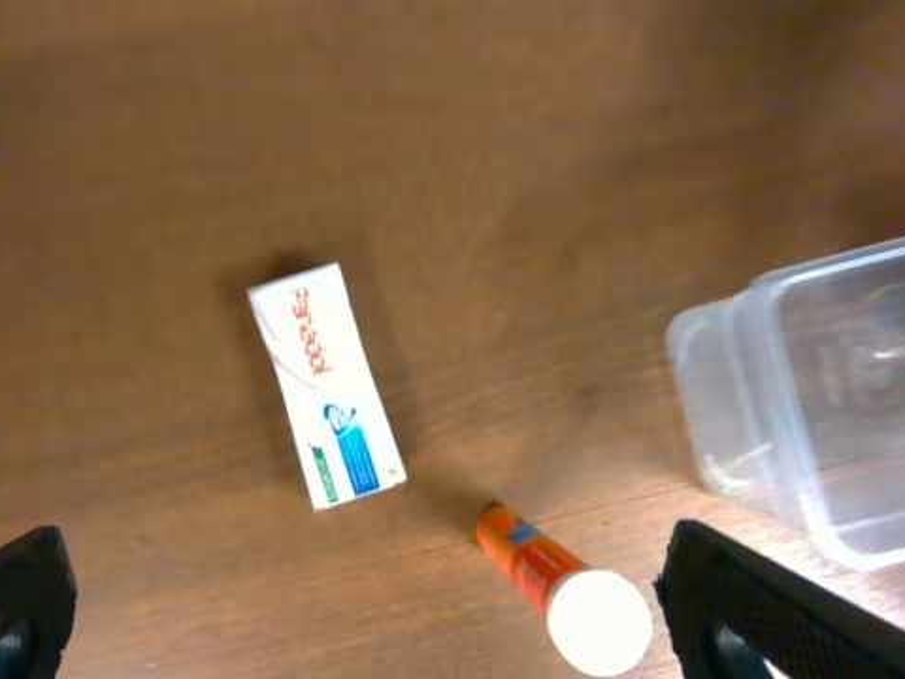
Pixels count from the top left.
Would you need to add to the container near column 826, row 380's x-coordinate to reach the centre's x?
No.
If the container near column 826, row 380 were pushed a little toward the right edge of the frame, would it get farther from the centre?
Yes.
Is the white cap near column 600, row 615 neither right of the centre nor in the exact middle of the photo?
No.
